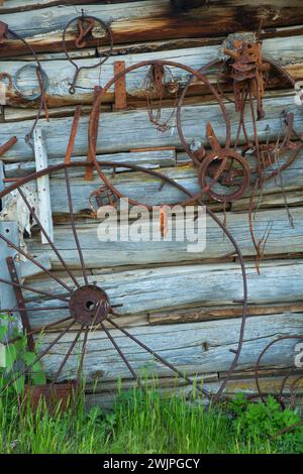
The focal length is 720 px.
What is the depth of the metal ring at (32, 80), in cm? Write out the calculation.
Edge pixels: (30, 64), (30, 100)
True size parallel to the image plane ≈ 19.1 cm
Apparent size = 100 - 64 = 36 px
Depth = focal length · true size / apparent size = 720 · 19.1 / 36 = 382.0 cm
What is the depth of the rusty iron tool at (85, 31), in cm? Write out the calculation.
Edge pixels: (84, 16), (82, 48)
True size parallel to the image plane ≈ 16.5 cm
Apparent size = √((84 - 82)² + (48 - 16)²) = 32 px
Depth = focal length · true size / apparent size = 720 · 16.5 / 32 = 371.2 cm
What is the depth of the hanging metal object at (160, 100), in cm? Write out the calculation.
Edge pixels: (165, 65), (158, 131)
True size parallel to the image plane ≈ 34.1 cm
Apparent size = √((165 - 158)² + (131 - 65)²) = 66 px
Depth = focal length · true size / apparent size = 720 · 34.1 / 66 = 372.0 cm
